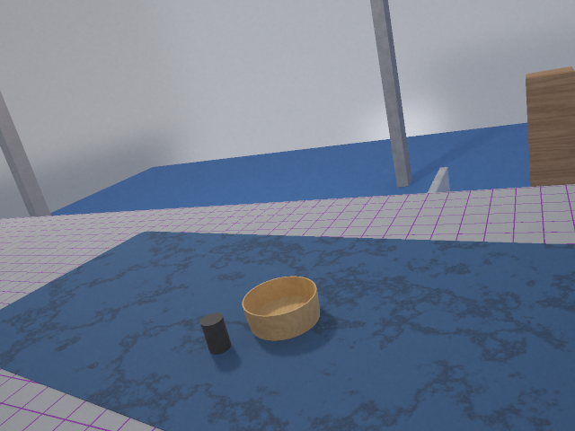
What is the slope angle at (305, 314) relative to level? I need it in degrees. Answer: 87
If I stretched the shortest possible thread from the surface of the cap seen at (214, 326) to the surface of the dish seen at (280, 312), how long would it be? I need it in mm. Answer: 18
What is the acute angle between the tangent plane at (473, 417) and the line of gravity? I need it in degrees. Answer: 90
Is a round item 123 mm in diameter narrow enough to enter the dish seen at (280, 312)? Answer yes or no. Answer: no
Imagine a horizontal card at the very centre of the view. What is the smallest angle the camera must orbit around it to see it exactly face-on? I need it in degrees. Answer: 71
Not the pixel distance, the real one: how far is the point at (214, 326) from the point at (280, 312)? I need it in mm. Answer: 63
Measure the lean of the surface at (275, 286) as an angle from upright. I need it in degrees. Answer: 3
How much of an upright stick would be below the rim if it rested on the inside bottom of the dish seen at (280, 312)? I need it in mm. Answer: 19
